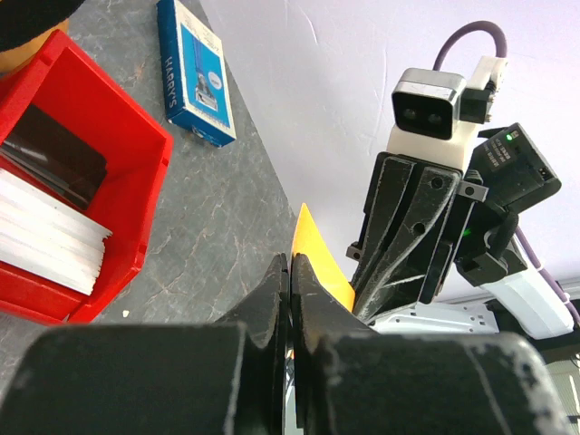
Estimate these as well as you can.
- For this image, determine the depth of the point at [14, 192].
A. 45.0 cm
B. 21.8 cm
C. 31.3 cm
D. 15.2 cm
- B. 21.8 cm
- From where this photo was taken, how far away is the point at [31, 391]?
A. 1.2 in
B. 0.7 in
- A. 1.2 in
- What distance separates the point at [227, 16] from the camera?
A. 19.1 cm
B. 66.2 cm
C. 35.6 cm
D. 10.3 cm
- B. 66.2 cm
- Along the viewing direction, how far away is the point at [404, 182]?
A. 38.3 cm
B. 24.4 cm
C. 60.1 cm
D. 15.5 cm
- B. 24.4 cm
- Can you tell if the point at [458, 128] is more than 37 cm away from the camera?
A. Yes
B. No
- B. No
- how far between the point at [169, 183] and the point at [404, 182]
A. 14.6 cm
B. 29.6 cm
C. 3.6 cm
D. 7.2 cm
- B. 29.6 cm
